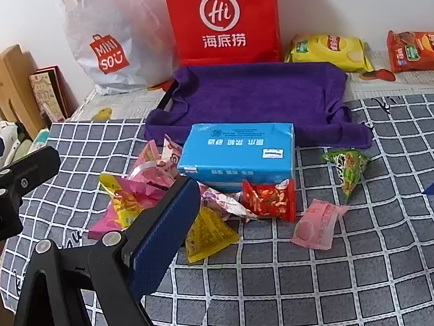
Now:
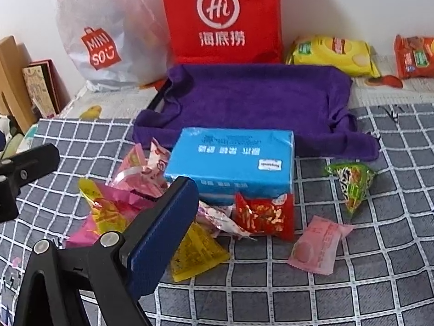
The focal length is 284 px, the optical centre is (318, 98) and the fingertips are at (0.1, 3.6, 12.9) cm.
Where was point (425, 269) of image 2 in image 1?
[415, 244]
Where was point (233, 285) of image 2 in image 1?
[243, 262]
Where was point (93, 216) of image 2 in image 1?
[114, 206]
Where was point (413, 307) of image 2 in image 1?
[404, 279]
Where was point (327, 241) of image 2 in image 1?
[326, 220]
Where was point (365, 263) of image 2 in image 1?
[361, 240]
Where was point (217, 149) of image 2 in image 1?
[225, 141]
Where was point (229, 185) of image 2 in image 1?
[237, 173]
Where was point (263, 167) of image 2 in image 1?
[266, 155]
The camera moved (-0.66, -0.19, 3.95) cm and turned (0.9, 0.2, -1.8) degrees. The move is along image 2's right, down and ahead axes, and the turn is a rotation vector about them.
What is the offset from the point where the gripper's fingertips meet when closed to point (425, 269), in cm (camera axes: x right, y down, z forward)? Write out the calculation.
Same point in image 1: (415, 244)
Lens distortion: too large to triangulate
Estimated depth: about 24.8 cm
Right of the camera: about 11.4 cm
Down from the camera: about 18.2 cm
Offset = (right, down, depth) - fingertips = (11.4, 18.2, 24.8) - (0.1, 3.6, 12.9) = (11.3, 14.6, 11.9) cm
If I closed now, would that point be between the fingertips? no
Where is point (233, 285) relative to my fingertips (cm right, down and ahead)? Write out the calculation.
Same point in image 1: (243, 262)
Lens distortion: too large to triangulate
Estimated depth: about 23.4 cm
Right of the camera: about -8.7 cm
Down from the camera: about 19.0 cm
Offset = (right, down, depth) - fingertips = (-8.7, 19.0, 23.4) - (0.1, 3.6, 12.9) = (-8.8, 15.4, 10.5) cm
If I closed now, would that point be between the fingertips? no
